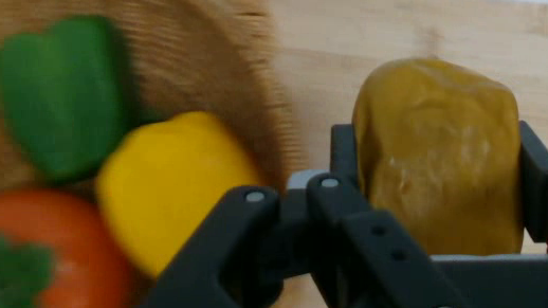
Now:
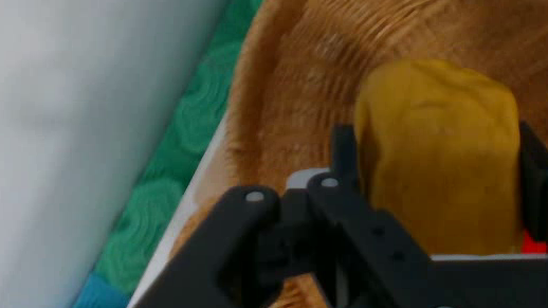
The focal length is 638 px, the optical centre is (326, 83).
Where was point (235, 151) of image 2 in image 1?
out of view
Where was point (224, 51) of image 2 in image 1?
out of view
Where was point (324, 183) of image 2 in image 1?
on the gripper
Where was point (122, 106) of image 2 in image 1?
out of view
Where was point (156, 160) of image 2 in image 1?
out of view
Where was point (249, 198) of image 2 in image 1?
on the gripper
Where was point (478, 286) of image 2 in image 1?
on the gripper
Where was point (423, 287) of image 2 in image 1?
on the gripper
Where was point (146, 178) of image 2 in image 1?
out of view
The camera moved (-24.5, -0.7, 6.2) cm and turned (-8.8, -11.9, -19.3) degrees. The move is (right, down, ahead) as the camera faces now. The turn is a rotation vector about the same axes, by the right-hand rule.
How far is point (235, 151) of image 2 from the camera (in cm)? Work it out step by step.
Same point in image 1: out of view, so can't triangulate
Depth: about 29.5 cm
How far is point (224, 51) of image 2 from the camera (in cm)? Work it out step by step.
Same point in image 1: out of view, so can't triangulate
Depth: about 58.7 cm
